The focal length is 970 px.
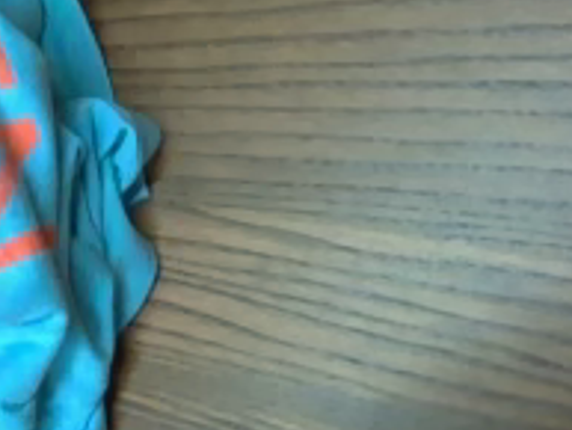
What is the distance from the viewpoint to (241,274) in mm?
340

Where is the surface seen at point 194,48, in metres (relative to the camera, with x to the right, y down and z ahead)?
(-0.034, -0.060, 0.350)

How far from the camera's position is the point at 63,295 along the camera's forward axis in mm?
301

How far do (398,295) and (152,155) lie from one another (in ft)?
0.32

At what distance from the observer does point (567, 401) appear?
12.44 inches

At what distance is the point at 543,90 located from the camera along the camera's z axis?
0.32 metres

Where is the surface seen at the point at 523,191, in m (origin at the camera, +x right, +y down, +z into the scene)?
(0.072, -0.007, 0.323)

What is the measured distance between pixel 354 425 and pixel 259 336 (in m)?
0.04

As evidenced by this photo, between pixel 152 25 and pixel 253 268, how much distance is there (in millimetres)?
97

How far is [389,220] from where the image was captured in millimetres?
331

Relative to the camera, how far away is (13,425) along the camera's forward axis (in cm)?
30.8

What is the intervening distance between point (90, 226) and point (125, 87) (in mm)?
58

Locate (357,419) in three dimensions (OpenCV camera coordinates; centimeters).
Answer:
(2.2, 6.8, 32.9)

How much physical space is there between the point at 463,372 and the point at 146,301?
0.11 metres

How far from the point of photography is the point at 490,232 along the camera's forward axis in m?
0.32

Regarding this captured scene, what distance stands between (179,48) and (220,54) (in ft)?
0.05

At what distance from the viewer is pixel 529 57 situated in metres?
0.33

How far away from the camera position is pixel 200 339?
34.2 centimetres
